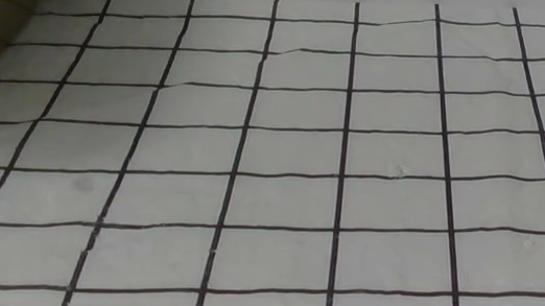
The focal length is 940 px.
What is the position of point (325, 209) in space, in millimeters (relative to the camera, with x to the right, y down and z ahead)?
(22, 24, 405)

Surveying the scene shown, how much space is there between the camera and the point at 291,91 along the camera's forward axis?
0.49 meters

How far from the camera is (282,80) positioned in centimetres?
50.1

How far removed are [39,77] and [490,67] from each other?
9.12 inches

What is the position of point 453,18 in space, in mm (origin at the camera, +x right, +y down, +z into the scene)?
(105, -80, 553)

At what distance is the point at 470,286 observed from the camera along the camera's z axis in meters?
0.36

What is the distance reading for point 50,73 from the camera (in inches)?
20.23

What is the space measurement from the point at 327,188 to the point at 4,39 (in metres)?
0.21

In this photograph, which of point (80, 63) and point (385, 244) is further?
point (80, 63)

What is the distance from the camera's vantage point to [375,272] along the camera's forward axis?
0.37 m

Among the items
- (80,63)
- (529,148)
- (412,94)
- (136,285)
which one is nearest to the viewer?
(136,285)

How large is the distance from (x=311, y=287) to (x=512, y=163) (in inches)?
4.87

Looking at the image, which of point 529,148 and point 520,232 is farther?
point 529,148

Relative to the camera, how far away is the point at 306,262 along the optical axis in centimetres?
37.6

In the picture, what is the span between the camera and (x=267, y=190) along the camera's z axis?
1.376 ft

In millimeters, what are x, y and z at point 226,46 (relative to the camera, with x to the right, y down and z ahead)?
(-24, -58, 535)

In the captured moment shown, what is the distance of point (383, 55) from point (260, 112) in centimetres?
8.6

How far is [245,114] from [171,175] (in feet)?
0.19

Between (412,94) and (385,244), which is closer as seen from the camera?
(385,244)

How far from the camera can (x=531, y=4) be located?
22.05 inches

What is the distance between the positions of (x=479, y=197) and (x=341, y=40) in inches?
6.35

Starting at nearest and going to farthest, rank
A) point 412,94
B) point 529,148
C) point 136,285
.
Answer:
point 136,285
point 529,148
point 412,94

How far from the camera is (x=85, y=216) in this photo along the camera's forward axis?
410mm
